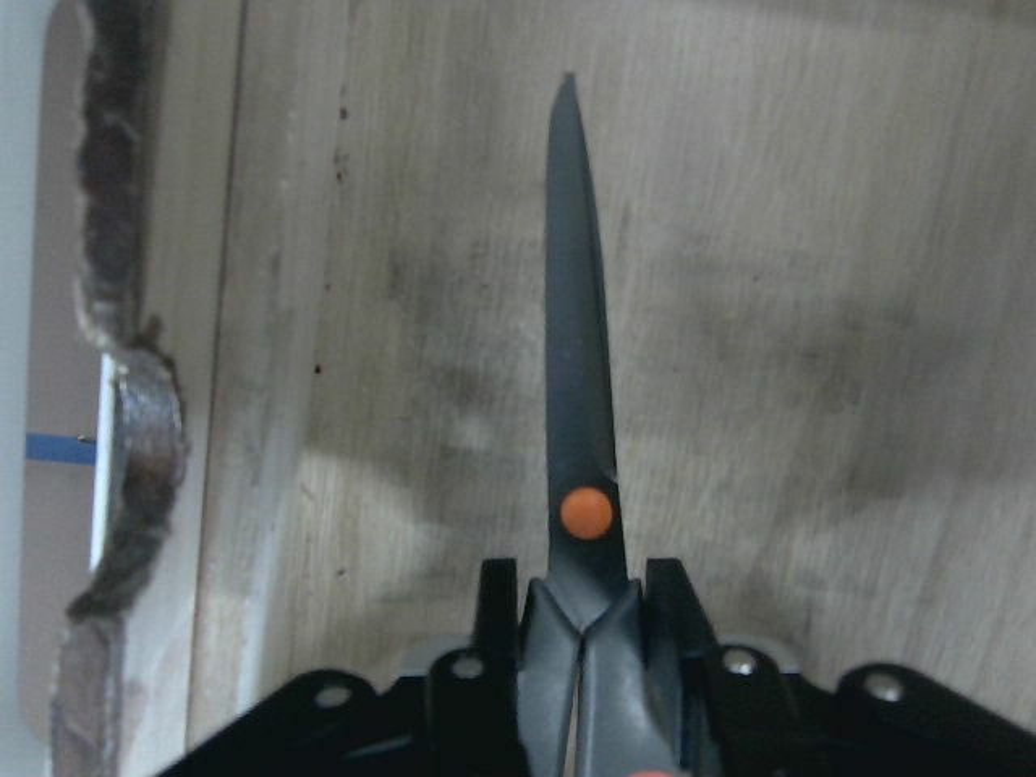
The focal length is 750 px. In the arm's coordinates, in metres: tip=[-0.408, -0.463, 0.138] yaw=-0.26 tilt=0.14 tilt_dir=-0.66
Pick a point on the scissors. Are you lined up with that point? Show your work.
Scissors: pixel (580, 407)
Going straight down, the gripper lands at: (580, 659)
Offset right in the picture ≈ 0.000 m
Offset up in the picture ≈ 0.056 m
Picture right, in the arm's axes = (cos(yaw), sin(yaw)) = (cos(-0.26), sin(-0.26)) = (0.966, -0.257)
Picture up, in the arm's axes = (-sin(yaw), cos(yaw)) = (0.257, 0.966)
Move = offset right × picture right + offset up × picture up = 0.000 × (0.966, -0.257) + 0.056 × (0.257, 0.966) = (0.014, 0.054) m
New position = tip + move = (-0.408, -0.463) + (0.014, 0.054) = (-0.394, -0.409) m
Length of the move = √(0.014² + 0.054²) = 0.056 m
Lined up (within 0.02 m)? 0.056 ≥ 0.02, so no
